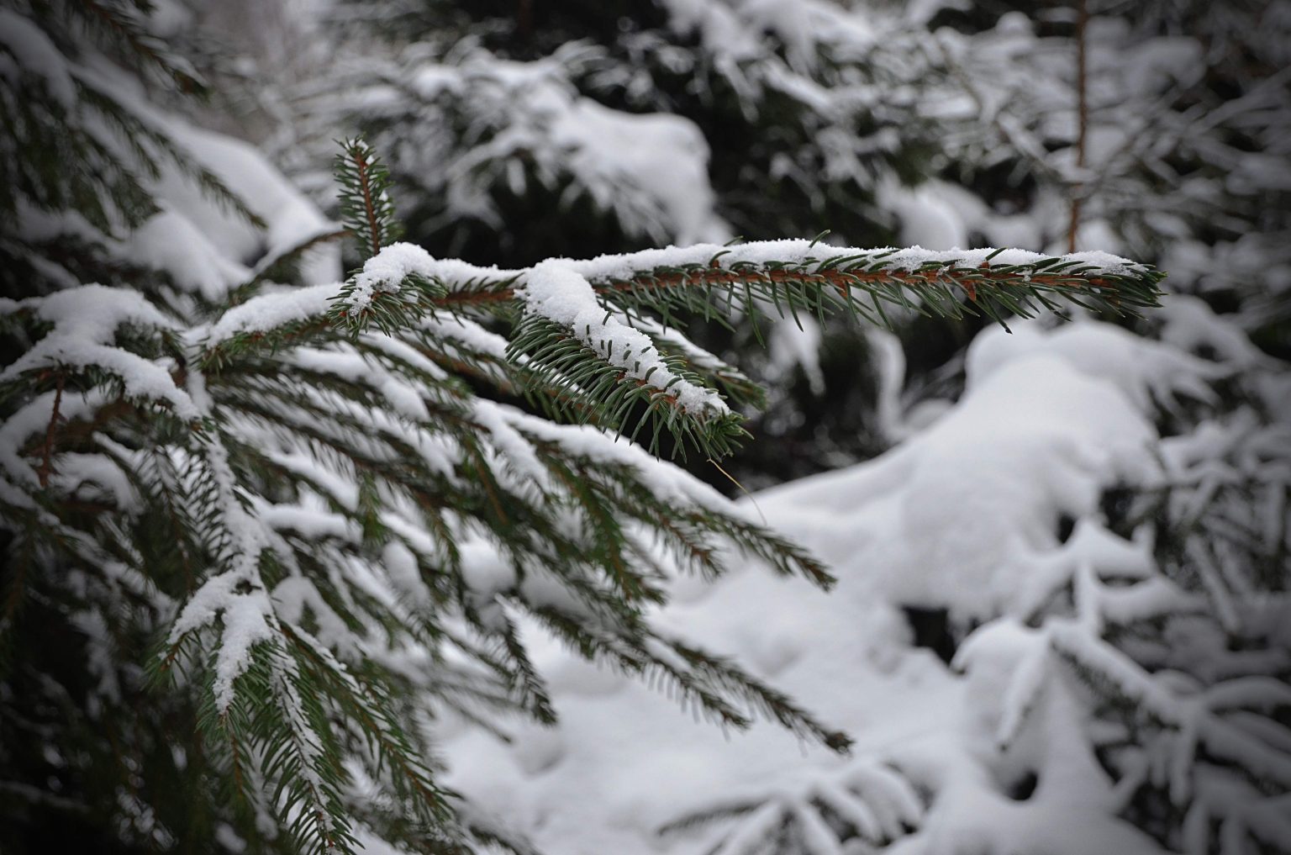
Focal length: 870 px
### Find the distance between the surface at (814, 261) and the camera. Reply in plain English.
Close to 28.8 centimeters.

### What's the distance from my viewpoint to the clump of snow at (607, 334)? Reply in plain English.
Close to 27.5 centimeters.

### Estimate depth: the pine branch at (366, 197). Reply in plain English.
Its depth is about 34.9 centimeters.

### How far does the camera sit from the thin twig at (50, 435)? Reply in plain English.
Roughly 36.6 centimeters from the viewpoint.

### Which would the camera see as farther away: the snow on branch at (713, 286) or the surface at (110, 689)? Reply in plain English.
The surface at (110, 689) is the more distant one.

